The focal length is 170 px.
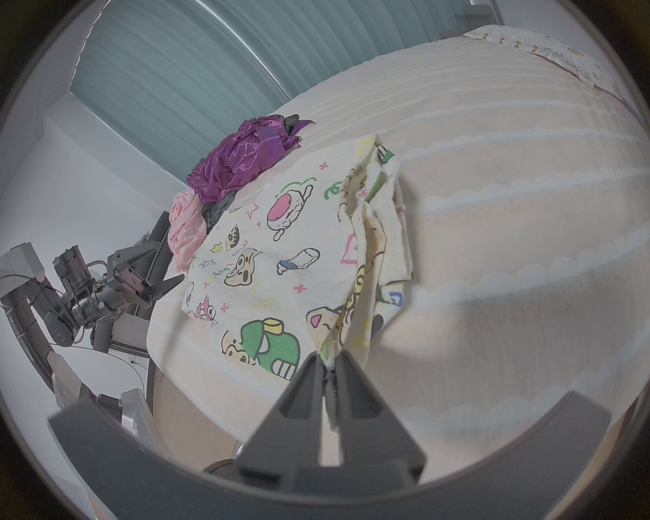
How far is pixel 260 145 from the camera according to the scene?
0.316m

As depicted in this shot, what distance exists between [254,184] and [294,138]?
13.7 cm

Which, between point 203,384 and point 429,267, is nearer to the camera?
point 429,267

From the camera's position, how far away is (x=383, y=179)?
10.5 cm

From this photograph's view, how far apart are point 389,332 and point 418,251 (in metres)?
0.061

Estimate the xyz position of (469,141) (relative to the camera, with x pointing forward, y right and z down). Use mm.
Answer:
(128, 152, -125)

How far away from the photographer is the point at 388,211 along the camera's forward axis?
0.102 m

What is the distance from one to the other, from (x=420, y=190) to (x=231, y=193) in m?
0.444

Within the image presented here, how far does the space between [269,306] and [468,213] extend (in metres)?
0.160

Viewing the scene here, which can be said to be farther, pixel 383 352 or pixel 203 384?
pixel 203 384

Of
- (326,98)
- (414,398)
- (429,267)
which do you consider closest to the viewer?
(414,398)

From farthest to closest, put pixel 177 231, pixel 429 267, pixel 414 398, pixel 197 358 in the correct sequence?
pixel 177 231, pixel 197 358, pixel 429 267, pixel 414 398

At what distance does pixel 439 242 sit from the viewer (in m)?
0.111

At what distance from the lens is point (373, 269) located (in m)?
0.105

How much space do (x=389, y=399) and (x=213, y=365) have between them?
0.207 m

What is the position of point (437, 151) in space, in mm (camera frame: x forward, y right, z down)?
(145, 117, -113)

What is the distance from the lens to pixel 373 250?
10.6cm

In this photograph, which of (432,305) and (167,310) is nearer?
(432,305)

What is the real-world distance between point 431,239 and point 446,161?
0.092 metres

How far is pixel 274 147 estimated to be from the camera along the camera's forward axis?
32.3 cm

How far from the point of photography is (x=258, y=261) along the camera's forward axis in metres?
0.153

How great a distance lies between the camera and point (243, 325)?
11.2 centimetres

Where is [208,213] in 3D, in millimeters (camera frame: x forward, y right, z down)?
(383, -292, -119)
